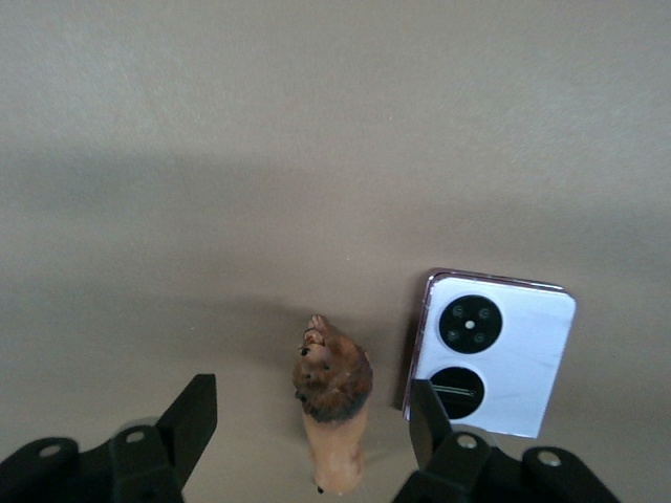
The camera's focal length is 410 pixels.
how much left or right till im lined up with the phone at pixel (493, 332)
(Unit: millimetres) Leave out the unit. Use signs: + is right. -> +88
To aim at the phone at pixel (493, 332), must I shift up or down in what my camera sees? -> up
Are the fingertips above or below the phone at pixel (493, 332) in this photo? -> below
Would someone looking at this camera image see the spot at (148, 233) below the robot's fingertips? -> no
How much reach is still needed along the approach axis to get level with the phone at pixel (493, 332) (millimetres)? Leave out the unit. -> 41
